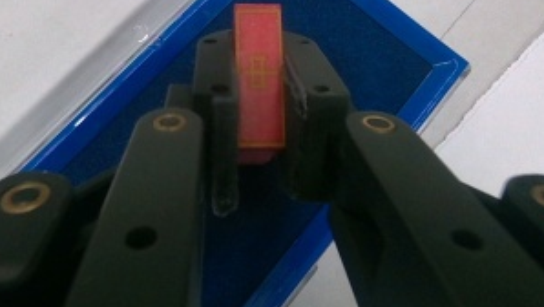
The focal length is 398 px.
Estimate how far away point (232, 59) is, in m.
0.101
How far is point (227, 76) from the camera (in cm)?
9.3
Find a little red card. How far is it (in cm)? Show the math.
Position in the image: (260, 79)
Opposite edges: (256, 3), (263, 162)
Size in pixels = sqrt((263 - 256)^2 + (162 - 3)^2) = 159 px
Actual size: about 4.2 cm
Distance from the camera = focal length * actual size / size in pixels = 398 * 4.2 / 159 = 10.5 cm
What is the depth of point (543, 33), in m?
0.152
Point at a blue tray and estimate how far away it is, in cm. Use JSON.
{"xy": [385, 39], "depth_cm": 13.5}
